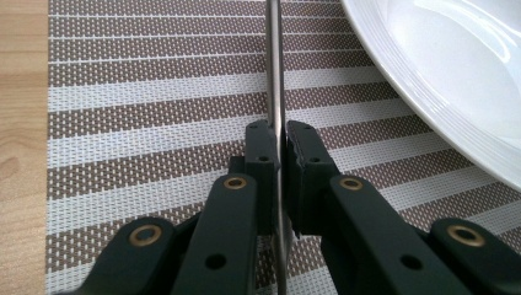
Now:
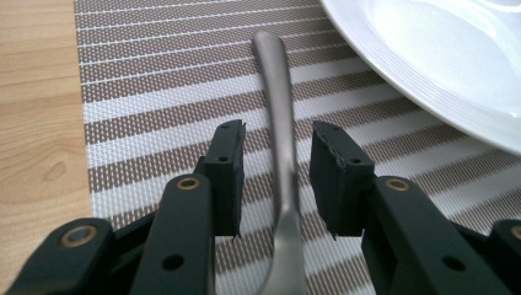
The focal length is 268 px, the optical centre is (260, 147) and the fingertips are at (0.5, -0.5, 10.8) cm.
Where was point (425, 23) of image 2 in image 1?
[443, 39]
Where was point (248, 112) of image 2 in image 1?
[245, 117]
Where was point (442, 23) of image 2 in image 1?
[459, 43]
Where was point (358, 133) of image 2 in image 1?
[360, 151]
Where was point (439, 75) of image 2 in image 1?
[451, 96]
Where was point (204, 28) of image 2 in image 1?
[203, 13]
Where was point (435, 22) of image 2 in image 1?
[452, 40]
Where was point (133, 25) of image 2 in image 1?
out of view
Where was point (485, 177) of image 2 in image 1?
[487, 211]
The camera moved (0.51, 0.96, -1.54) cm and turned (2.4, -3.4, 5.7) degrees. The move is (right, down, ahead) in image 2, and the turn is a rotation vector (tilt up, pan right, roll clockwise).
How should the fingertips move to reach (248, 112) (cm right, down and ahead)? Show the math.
In image 1: (245, 117)
Lens distortion: small
Corrected for the turn = (245, 117) rotated by (-2.4, 3.4, -5.7) degrees = (259, 129)
Parallax in y = 129 - 112 = 17 px
Pixels from centre = 129 - 147 = -18 px
Depth = (focal length * move down - pixels from centre * move ahead) / parallax = (268 * 0.96 - (-18) * (-1.54)) / 17 = (257.28 - 27.72) / 17 = 229.56 / 17 = 13.5 cm
Right of the camera = (x - centre x) * depth / focal length = (248 - 260) * 13.5 / 268 = -0.6 cm
Down from the camera = (y - centre y) * depth / focal length = (112 - 147) * 13.5 / 268 = -1.8 cm
Offset = (right, down, depth) - fingertips = (-0.6, -1.8, 13.5) - (0.5, -0.5, 10.8) = (-1.1, -1.3, 2.7) cm
If I closed now, would that point be between the fingertips? no
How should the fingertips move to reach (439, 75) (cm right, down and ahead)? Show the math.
In image 1: (451, 96)
Lens distortion: small
Corrected for the turn = (451, 96) rotated by (-2.4, 3.4, -5.7) degrees = (468, 85)
Parallax in x = 468 - 439 = 29 px
Pixels from centre = 468 - 260 = 208 px
Depth = (focal length * move right - pixels from centre * move ahead) / parallax = (268 * 0.51 - 208 * (-1.54)) / 29 = (136.68 - (-320.32)) / 29 = 457 / 29 = 15.8 cm
Right of the camera ≈ 10.7 cm
Down from the camera ≈ -4.3 cm
Offset = (right, down, depth) - fingertips = (10.7, -4.3, 15.8) - (0.5, -0.5, 10.8) = (10.2, -3.8, 5.0) cm
If I closed now, would that point be between the fingertips? no
